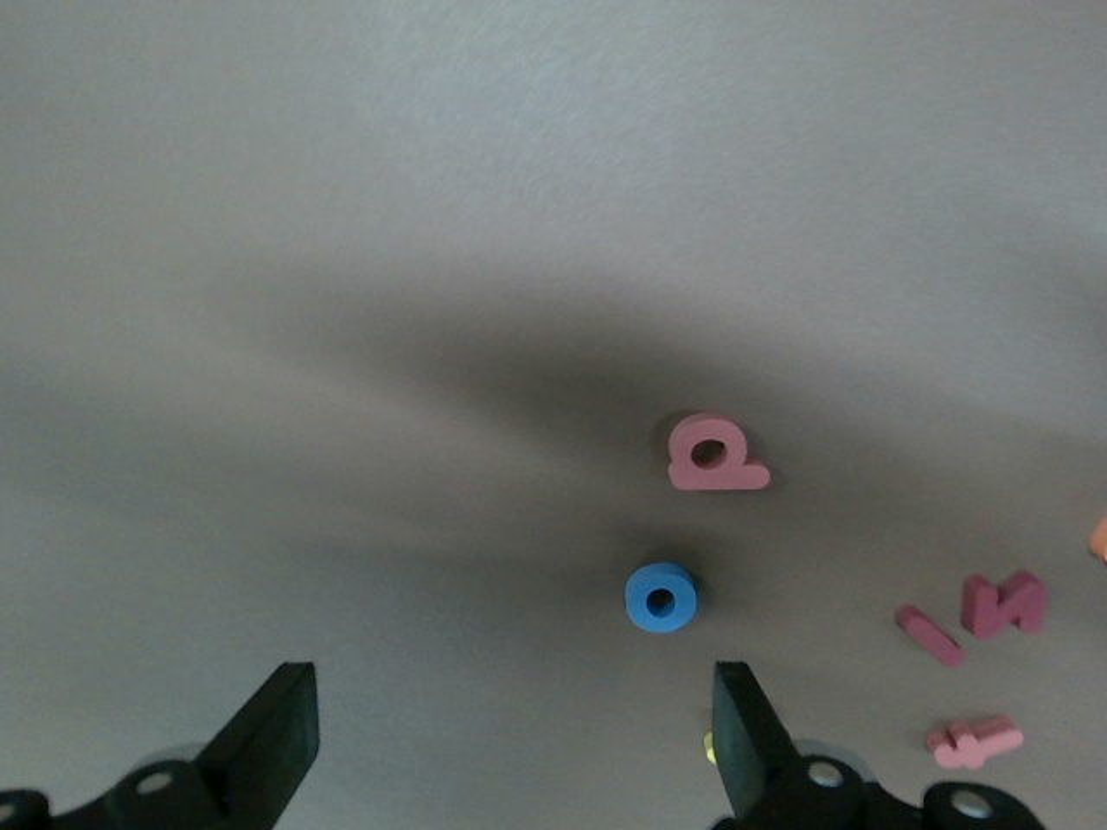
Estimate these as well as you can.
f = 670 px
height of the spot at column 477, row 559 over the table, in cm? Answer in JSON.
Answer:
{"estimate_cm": 0.0}
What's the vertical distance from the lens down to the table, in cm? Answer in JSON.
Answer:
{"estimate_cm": 20.7}
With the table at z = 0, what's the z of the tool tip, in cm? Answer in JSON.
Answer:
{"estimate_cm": 7.2}
